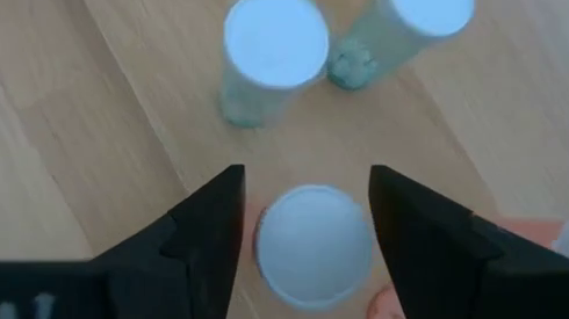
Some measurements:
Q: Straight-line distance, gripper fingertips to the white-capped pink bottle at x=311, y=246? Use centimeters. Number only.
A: 3.1
